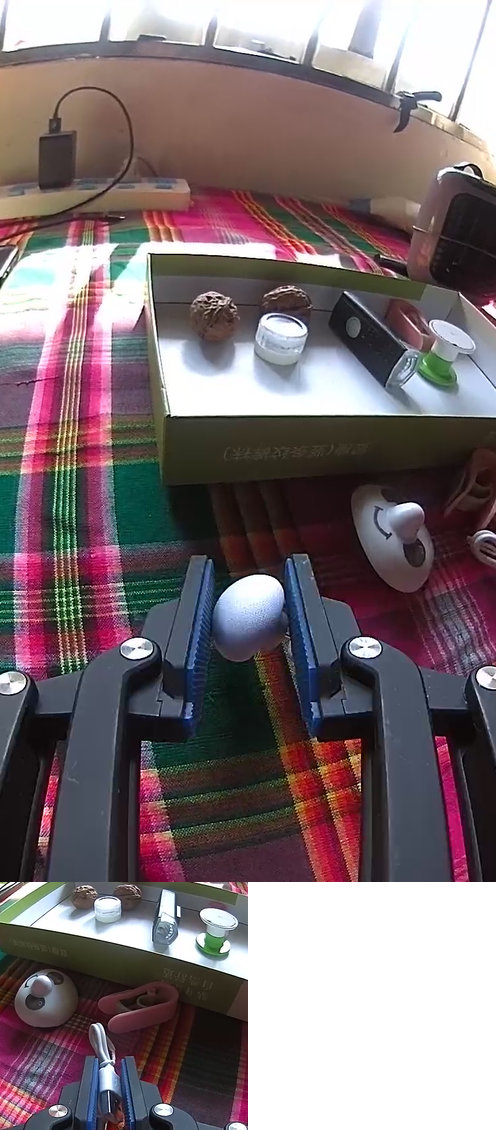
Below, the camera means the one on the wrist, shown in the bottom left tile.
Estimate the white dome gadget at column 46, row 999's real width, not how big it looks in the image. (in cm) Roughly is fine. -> ~4 centimetres
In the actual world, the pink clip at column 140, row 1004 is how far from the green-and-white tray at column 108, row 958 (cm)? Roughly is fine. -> ~4 centimetres
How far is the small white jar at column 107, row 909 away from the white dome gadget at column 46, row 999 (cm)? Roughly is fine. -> ~12 centimetres
